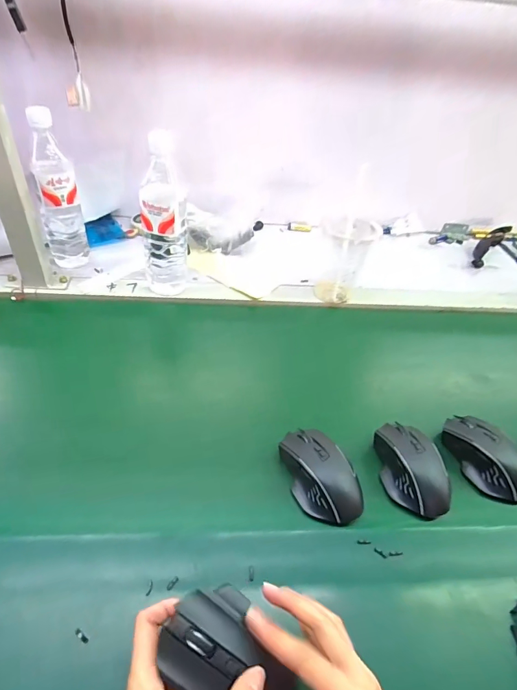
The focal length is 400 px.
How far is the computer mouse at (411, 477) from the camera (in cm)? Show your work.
Edges: (404, 425), (422, 518)
Real span ≈ 11.0 cm
Span in pixels = √((422 − 404)² + (518 − 425)²) = 95 px
Depth = focal length × real span / span in pixels = 400 × 11.0 / 95 = 46.3 cm
